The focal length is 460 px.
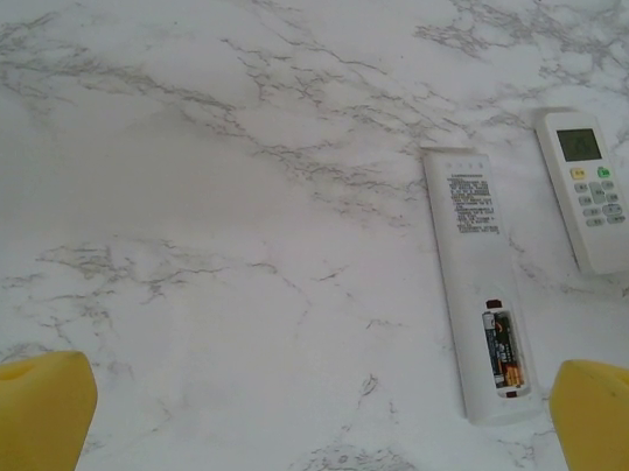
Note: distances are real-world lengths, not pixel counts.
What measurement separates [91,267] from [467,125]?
0.28 meters

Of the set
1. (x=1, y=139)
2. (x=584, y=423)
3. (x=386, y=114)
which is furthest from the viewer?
(x=386, y=114)

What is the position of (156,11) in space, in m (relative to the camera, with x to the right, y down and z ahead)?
(-0.108, -0.154, 0.312)

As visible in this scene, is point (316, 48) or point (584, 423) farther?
point (316, 48)

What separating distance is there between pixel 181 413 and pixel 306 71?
0.784 feet

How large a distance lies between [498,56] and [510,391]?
0.883 ft

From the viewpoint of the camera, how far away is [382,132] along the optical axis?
1.085 ft

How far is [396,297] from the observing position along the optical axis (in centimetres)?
29.8

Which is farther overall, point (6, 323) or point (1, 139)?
point (1, 139)

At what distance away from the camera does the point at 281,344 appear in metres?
0.27

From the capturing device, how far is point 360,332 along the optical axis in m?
0.29

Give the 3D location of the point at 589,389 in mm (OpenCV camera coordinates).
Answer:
(50, 28, 82)

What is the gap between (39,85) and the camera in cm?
27.8

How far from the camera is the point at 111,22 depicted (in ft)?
0.99

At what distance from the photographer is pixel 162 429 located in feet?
0.80

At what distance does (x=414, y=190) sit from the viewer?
12.76 inches

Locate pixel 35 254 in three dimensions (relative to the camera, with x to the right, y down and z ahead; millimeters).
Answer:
(-154, 11, 252)

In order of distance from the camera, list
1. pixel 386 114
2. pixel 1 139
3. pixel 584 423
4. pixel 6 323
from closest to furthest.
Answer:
pixel 584 423
pixel 6 323
pixel 1 139
pixel 386 114

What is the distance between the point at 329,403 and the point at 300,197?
0.426 ft

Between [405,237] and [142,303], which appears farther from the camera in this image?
[405,237]

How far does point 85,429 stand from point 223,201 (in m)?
0.20

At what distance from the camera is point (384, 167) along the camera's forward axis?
1.060 feet

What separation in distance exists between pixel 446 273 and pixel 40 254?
246 mm
